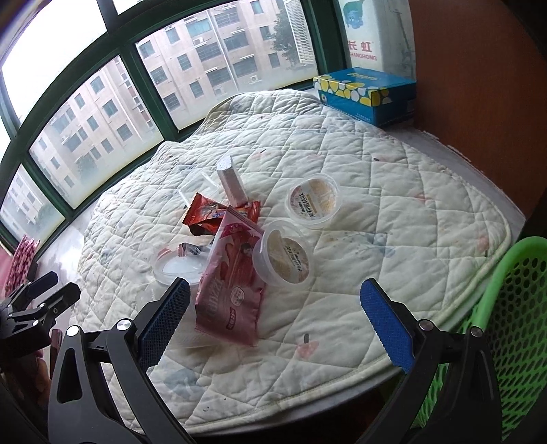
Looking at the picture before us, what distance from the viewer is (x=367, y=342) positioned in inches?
5.94

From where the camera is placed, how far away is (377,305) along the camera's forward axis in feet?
0.290

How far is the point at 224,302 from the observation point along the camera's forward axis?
176 mm

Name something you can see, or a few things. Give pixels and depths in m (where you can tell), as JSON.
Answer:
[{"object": "blue tissue box", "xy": [366, 92], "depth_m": 0.313}, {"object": "pink wrapper", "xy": [232, 277], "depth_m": 0.195}, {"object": "green mesh basket", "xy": [513, 307]}]

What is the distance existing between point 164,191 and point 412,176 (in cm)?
47.3

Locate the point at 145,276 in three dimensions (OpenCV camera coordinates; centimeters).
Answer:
(-20.5, 8.8, 27.8)

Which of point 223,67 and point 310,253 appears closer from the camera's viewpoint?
point 310,253

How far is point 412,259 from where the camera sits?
7.35 inches

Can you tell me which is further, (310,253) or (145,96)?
(145,96)

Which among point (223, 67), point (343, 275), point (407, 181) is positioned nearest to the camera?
point (343, 275)

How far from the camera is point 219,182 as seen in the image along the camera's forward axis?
0.375 meters

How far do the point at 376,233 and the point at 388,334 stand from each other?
0.542ft

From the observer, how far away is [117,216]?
1.411 ft

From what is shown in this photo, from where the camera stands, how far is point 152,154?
0.613 m

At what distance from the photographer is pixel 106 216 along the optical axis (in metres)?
0.455

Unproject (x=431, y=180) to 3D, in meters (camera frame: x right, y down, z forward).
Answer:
(0.225, -0.058, 0.239)

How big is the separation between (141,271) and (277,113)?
0.489 metres

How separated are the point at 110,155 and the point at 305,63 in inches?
31.36
